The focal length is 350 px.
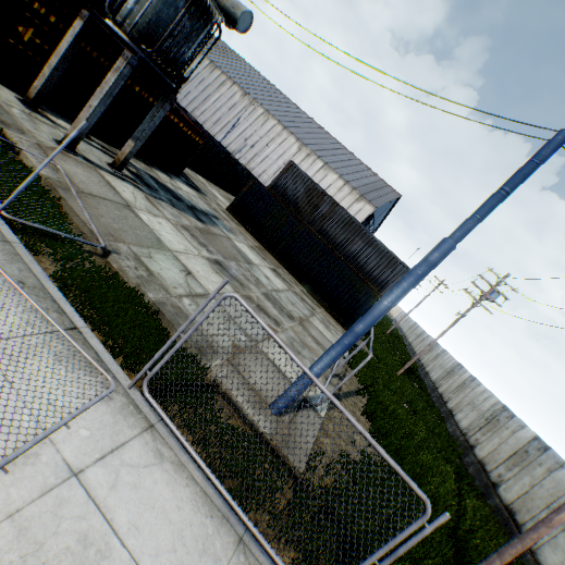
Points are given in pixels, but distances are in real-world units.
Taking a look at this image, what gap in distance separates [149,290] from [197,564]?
5.32 metres

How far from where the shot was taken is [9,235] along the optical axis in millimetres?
5656

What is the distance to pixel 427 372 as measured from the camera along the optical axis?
3492cm

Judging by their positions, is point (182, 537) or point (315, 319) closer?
point (182, 537)

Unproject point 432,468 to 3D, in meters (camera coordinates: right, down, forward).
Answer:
(5.29, 6.55, 12.43)

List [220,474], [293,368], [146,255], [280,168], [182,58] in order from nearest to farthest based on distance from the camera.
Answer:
[220,474], [146,255], [293,368], [182,58], [280,168]

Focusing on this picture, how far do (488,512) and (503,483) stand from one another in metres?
3.14

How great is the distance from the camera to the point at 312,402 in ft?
32.0

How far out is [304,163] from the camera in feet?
170

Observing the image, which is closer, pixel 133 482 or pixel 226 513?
pixel 133 482

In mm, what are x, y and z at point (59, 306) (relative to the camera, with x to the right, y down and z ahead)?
(-3424, 363, 5271)

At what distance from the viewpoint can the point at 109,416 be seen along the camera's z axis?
4432 mm

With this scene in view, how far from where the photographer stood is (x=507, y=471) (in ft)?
50.8

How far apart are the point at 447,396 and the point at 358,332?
77.2 ft

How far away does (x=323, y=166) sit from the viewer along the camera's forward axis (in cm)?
5148

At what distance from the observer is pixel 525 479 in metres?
14.4

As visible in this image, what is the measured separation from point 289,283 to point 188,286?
1208 centimetres

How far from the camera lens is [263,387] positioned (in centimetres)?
826

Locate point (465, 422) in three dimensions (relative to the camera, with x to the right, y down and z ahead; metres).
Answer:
(11.15, 8.56, 21.57)

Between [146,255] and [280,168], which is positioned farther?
[280,168]

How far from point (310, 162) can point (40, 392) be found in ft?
170

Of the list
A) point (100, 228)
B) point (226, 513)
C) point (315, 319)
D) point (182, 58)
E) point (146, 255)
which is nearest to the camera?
point (226, 513)

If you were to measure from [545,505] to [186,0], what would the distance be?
20.8 meters
